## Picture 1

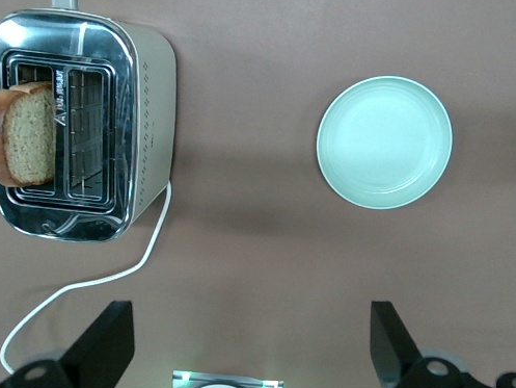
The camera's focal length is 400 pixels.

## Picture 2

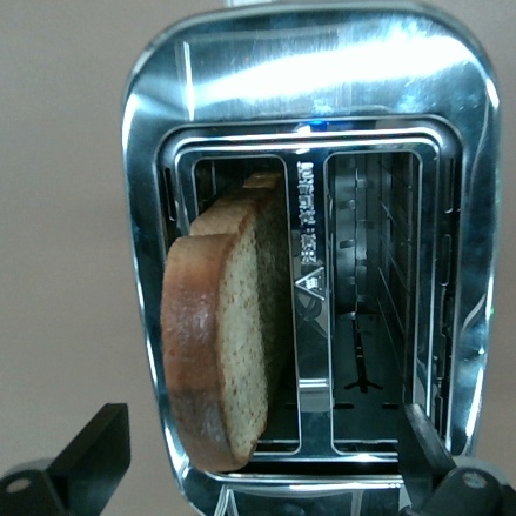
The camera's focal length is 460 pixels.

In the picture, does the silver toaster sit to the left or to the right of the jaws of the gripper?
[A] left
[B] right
[B] right
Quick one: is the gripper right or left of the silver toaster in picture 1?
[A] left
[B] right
[B] right
